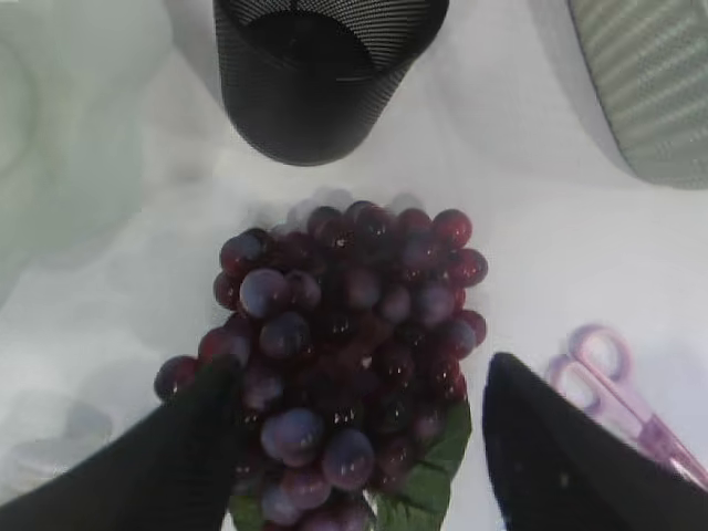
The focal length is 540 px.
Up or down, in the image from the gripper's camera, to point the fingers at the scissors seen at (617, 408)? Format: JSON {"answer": "down"}
